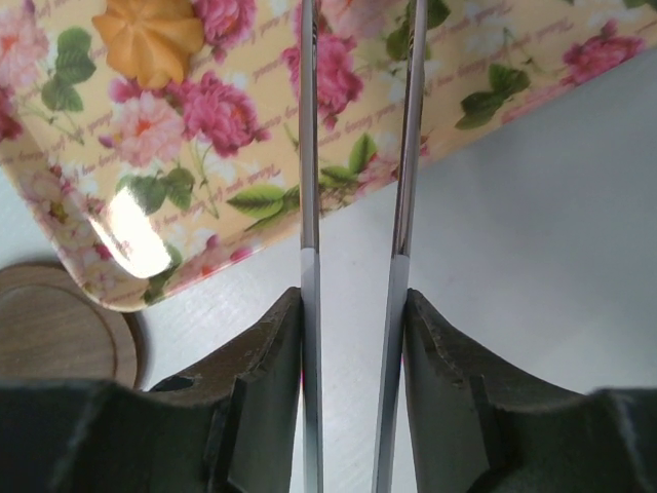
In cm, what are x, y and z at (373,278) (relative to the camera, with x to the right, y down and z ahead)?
(2.1, 1.5, 20.5)

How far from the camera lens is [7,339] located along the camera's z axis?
224mm

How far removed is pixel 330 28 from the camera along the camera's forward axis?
0.592 feet

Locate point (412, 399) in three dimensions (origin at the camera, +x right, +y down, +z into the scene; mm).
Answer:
(21, 38, 110)

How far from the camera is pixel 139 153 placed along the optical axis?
0.658 ft

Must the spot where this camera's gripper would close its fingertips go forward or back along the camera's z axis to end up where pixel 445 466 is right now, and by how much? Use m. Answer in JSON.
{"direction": "back", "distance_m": 0.078}

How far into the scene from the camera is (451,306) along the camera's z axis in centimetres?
20.3

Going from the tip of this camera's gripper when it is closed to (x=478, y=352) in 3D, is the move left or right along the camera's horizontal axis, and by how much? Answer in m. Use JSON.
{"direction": "right", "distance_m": 0.022}

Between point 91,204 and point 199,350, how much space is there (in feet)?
0.276

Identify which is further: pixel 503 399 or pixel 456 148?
pixel 456 148

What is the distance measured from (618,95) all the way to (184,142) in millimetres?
187

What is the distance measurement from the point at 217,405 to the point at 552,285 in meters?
0.181

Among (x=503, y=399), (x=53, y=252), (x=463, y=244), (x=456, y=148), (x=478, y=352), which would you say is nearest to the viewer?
(x=503, y=399)

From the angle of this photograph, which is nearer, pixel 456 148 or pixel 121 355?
pixel 456 148

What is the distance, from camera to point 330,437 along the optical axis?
223 mm

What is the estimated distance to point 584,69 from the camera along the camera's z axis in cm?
16.6

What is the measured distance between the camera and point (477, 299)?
20.1 centimetres

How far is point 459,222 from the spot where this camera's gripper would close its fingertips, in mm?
73

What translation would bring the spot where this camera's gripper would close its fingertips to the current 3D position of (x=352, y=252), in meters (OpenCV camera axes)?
(0.002, -0.014, 0.054)

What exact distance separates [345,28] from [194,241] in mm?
114

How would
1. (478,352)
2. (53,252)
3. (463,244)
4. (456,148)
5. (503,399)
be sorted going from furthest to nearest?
1. (53,252)
2. (463,244)
3. (456,148)
4. (478,352)
5. (503,399)

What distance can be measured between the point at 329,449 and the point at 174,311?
0.104m

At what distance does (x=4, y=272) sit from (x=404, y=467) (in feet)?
0.705

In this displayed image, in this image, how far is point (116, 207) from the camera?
208mm

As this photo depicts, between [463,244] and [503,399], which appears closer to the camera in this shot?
[503,399]

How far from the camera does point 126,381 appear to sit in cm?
22.1

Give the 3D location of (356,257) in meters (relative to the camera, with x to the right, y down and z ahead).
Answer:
(0.013, 0.005, 0.203)
